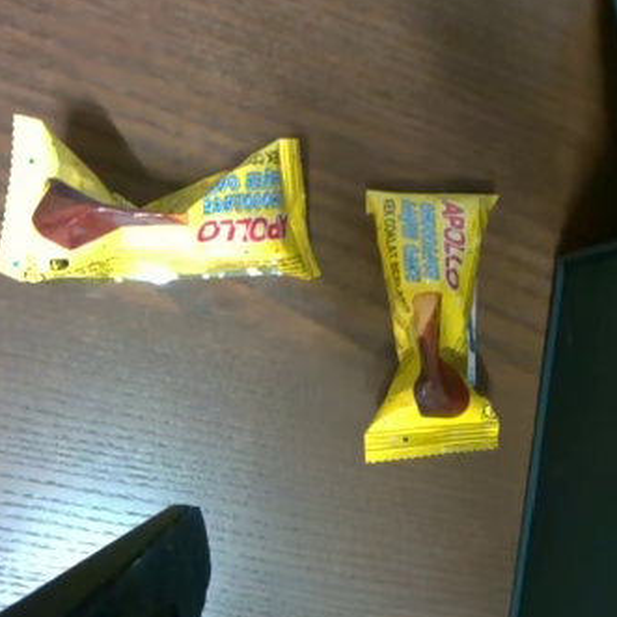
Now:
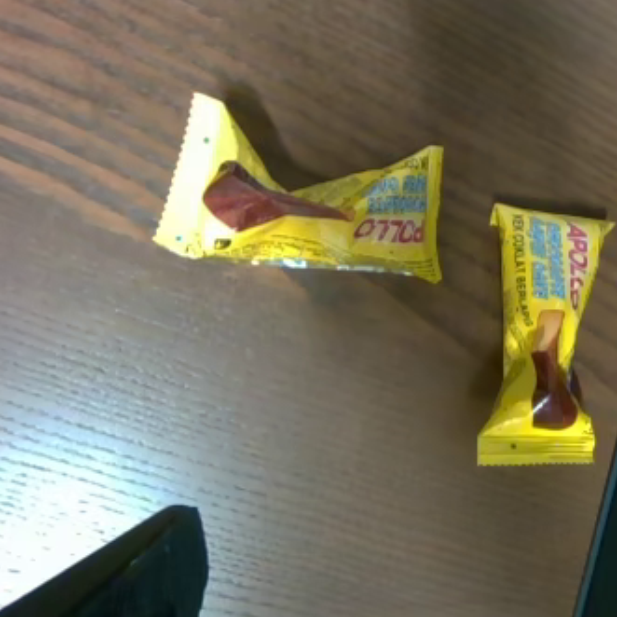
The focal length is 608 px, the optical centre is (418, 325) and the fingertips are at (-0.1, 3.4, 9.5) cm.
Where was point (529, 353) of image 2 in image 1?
[414, 340]
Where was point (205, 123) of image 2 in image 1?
[29, 144]
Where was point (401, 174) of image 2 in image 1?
[243, 171]
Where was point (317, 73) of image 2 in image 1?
[163, 81]
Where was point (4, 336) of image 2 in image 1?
out of view
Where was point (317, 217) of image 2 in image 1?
[153, 225]
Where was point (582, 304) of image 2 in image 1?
[465, 283]
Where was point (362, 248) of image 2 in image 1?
[213, 252]
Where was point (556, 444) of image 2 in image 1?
[454, 432]
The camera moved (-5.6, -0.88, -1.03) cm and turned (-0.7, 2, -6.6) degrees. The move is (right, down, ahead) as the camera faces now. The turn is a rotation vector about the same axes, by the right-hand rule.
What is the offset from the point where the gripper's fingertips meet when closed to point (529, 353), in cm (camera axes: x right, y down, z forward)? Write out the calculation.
Match in image 1: (414, 340)
Lens distortion: small
With the camera's turn undone = (414, 340) rotated by (0.7, -2, 6.6) degrees = (392, 331)
Shift in x = 392 - 529 = -137 px
Pixels from centre = 392 - 418 = -26 px
Depth = (focal length * move right - pixels from centre * move ahead) / shift = (608 * (-5.6) - (-26) * (-1.03)) / (-137) = (-3404.8 - 26.78) / (-137) = -3431.58 / (-137) = 25.0 cm
Right of the camera = (x - centre x) * depth / focal length = (529 - 418) * 25.0 / 608 = 4.6 cm
Down from the camera = (y - centre y) * depth / focal length = (353 - 325) * 25.0 / 608 = 1.2 cm
From the fingertips = (right, down, depth) - fingertips = (4.6, 1.2, 25.0) - (-0.1, 3.4, 9.5) = (4.7, -2.2, 15.5) cm
Between the fingers? no
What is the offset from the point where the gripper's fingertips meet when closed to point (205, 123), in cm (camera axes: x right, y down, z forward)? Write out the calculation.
Match in image 1: (29, 144)
Lens distortion: small
With the camera's turn undone = (29, 144) rotated by (0.7, -2, 6.6) degrees = (21, 86)
Shift in x = 21 - 205 = -184 px
Pixels from centre = 21 - 418 = -397 px
Depth = (focal length * move right - pixels from centre * move ahead) / shift = (608 * (-5.6) - (-397) * (-1.03)) / (-184) = (-3404.8 - 408.91) / (-184) = -3813.71 / (-184) = 20.7 cm
Right of the camera = (x - centre x) * depth / focal length = (205 - 418) * 20.7 / 608 = -7.3 cm
Down from the camera = (y - centre y) * depth / focal length = (123 - 325) * 20.7 / 608 = -6.9 cm
From the fingertips = (right, down, depth) - fingertips = (-7.3, -6.9, 20.7) - (-0.1, 3.4, 9.5) = (-7.2, -10.3, 11.2) cm
Between the fingers? no
